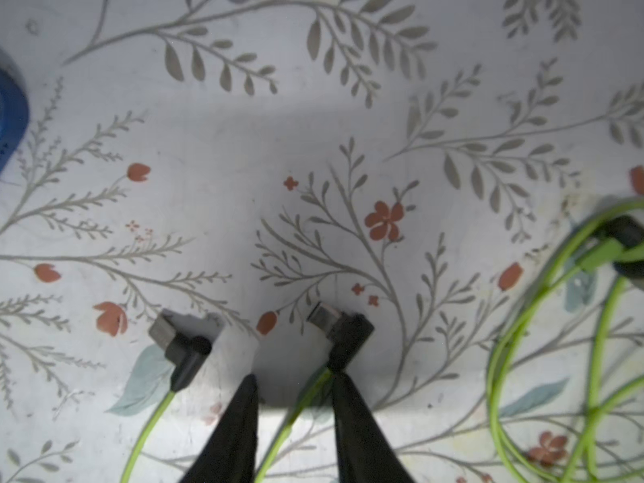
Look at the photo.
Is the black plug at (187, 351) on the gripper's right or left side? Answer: left
